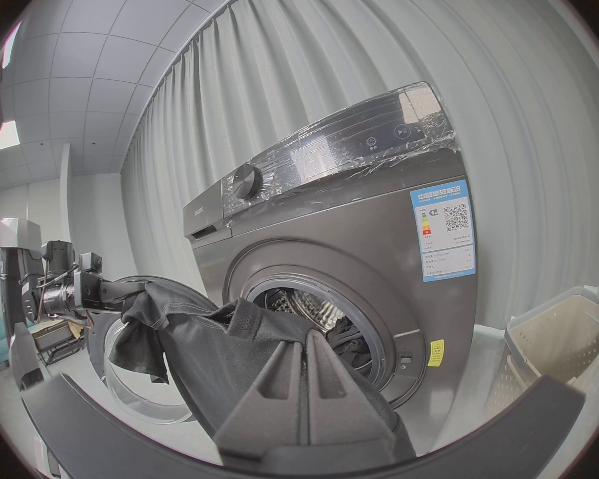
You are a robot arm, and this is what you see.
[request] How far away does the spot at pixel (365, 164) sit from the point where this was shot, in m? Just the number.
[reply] 0.183
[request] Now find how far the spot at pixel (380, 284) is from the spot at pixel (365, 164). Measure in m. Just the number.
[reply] 0.153
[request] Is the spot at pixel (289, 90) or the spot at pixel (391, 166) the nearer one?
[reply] spot at pixel (391, 166)
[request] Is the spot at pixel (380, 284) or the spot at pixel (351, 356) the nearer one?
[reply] spot at pixel (380, 284)
